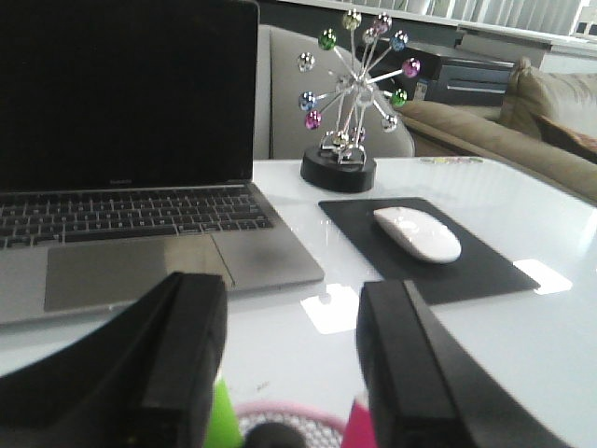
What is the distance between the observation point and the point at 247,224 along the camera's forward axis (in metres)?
0.472

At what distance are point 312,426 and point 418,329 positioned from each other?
94 mm

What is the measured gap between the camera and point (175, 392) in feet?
0.254

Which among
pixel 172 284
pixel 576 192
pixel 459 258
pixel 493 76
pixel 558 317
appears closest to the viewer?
pixel 172 284

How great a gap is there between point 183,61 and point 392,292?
456 millimetres

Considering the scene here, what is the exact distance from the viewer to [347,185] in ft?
2.002

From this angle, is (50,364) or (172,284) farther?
(172,284)

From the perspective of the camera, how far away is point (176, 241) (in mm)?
424

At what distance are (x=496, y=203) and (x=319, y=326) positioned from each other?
16.26 inches

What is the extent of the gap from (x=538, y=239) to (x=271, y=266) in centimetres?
35.9

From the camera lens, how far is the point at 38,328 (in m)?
0.316

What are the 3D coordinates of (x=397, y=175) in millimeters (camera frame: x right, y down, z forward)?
(153, -44, 711)

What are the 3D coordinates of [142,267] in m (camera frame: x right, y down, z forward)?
(-0.130, 0.053, 0.379)

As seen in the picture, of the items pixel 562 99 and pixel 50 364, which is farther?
pixel 562 99

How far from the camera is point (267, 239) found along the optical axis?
451mm

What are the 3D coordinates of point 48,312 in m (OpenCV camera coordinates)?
(-0.172, 0.075, 0.318)

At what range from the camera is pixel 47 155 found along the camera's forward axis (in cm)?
47.3

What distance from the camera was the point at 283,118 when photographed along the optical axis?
0.876 meters

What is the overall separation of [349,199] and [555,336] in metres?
0.281

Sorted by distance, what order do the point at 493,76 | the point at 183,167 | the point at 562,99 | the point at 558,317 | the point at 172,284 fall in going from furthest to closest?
1. the point at 493,76
2. the point at 562,99
3. the point at 183,167
4. the point at 558,317
5. the point at 172,284

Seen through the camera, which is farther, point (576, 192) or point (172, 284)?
point (576, 192)

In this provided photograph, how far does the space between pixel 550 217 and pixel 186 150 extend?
1.640ft

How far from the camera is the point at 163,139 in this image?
1.695ft
